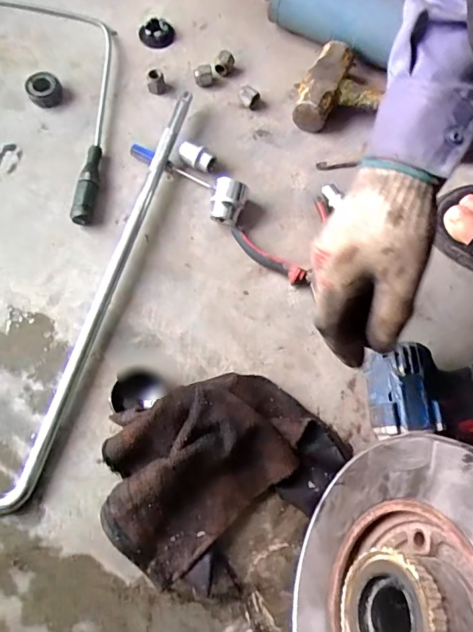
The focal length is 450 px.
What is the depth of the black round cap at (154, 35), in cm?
60.6
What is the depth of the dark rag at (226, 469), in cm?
42.0
